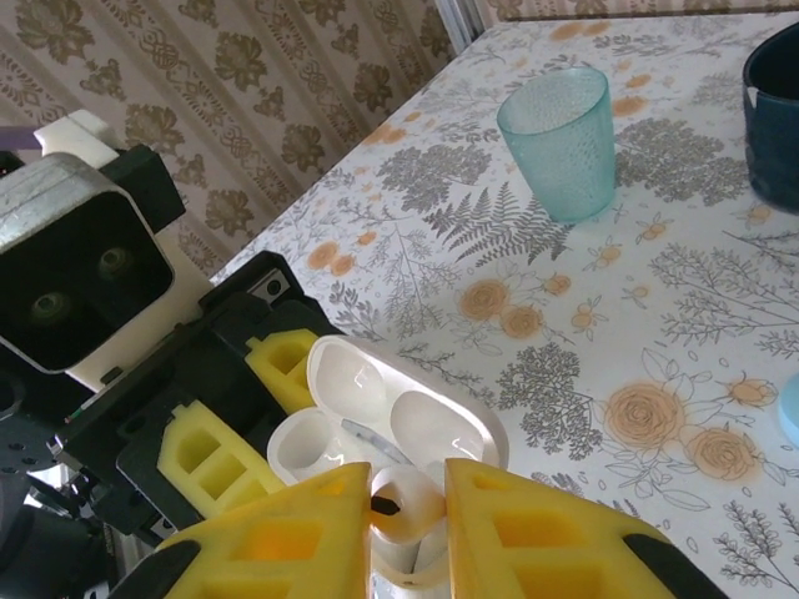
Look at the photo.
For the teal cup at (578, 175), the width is 7.1 cm.
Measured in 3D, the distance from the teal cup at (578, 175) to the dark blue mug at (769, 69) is 12.4 cm.
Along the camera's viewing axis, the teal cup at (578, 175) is 34.4 cm out.
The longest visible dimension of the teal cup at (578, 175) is 11.1 cm.
